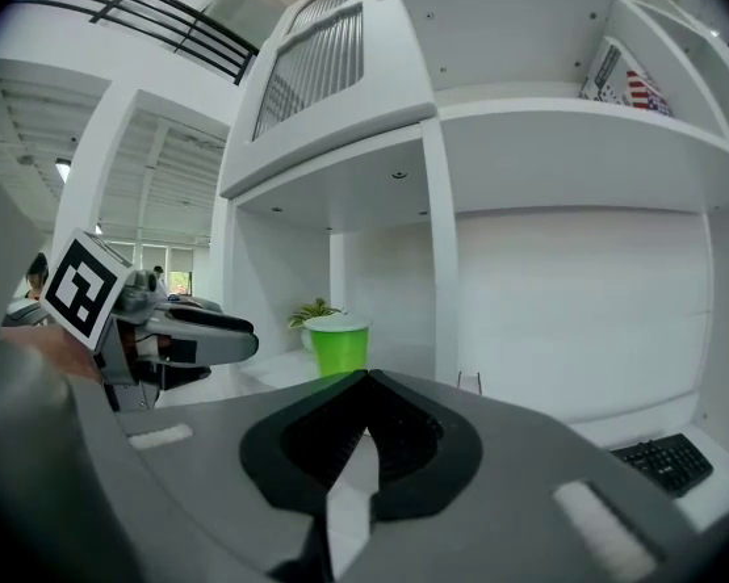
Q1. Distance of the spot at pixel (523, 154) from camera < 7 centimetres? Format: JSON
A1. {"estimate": false}

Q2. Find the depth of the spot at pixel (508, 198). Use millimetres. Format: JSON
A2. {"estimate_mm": 248}

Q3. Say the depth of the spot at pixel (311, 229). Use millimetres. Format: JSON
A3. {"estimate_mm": 363}

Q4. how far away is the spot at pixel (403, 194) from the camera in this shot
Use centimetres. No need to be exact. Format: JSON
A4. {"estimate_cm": 22}

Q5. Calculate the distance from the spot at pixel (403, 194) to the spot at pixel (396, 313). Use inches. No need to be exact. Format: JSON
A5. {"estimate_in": 11}

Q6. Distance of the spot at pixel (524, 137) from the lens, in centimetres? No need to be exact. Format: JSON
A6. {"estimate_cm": 11}

